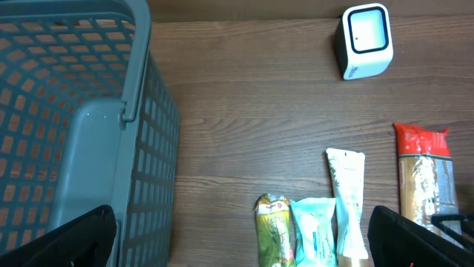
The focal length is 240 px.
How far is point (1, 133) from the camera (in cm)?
35.5
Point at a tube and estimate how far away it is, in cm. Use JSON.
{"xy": [346, 160], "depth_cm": 45.3}
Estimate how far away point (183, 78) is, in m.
0.551
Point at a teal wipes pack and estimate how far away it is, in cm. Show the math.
Position in the image: (313, 210)
Endpoints: (295, 233), (332, 232)
Span in the image = √((332 - 295)² + (233 - 232)²) = 37 px
Actual span ≈ 6.2 cm
Depth = focal length · actual span / span in the image = 240 · 6.2 / 37 = 40.2 cm
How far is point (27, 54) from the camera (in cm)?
36.7
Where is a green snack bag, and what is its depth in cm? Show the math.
Position in the image: (272, 208)
Endpoints: (257, 232), (288, 229)
Span in the image = √((288 - 257)² + (232 - 229)²) = 31 px
Actual span ≈ 5.6 cm
Depth = focal length · actual span / span in the image = 240 · 5.6 / 31 = 43.4 cm
